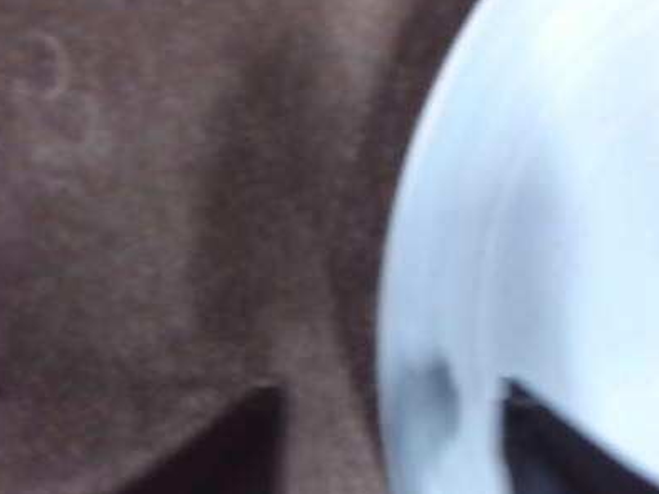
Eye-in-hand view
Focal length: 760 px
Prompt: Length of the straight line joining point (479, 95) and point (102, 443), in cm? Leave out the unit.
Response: 9

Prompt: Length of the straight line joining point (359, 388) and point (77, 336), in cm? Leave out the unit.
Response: 5

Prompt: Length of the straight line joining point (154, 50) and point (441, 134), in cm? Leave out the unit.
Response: 5

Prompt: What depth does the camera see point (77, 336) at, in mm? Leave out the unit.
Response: 138

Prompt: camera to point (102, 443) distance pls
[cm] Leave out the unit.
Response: 14

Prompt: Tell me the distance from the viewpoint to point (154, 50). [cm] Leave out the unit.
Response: 14

